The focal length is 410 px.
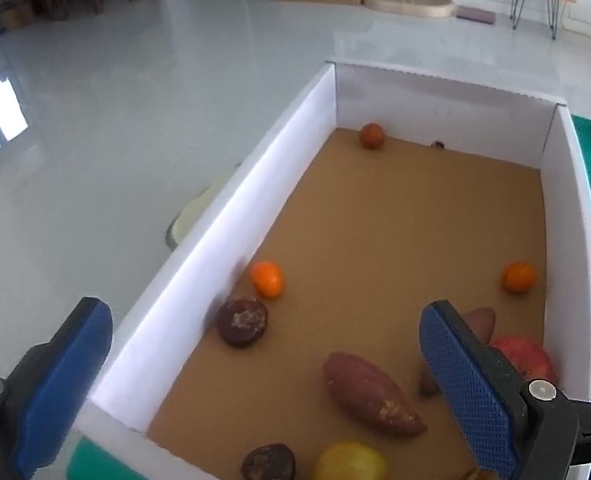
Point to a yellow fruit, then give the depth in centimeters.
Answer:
(348, 475), 23.2 centimeters

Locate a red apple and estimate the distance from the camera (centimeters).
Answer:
(526,358), 25.6 centimeters

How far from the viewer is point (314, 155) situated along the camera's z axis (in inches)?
19.84

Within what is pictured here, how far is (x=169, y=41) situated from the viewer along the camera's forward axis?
7.519 ft

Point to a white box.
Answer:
(201, 241)

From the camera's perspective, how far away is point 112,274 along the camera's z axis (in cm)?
110.6

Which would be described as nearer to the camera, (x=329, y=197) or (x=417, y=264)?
(x=417, y=264)

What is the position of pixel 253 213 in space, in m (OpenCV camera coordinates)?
(-0.038, -0.024, 0.377)

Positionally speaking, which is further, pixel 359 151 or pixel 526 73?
pixel 526 73

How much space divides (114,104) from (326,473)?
77.15 inches

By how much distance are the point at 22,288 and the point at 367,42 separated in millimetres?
1993

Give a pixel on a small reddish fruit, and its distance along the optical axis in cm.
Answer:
[372,135], 49.5 cm

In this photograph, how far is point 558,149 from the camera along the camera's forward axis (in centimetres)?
38.2

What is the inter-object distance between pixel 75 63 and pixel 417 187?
263.3cm

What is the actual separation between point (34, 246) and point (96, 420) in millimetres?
1234

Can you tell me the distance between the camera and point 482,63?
1.785 m

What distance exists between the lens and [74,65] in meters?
2.235

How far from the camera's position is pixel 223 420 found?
0.301m

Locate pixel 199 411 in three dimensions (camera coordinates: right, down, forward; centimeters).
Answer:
(-7.5, 14.1, 30.6)

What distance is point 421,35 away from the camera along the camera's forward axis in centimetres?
202.7

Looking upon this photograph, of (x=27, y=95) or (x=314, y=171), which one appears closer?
(x=314, y=171)
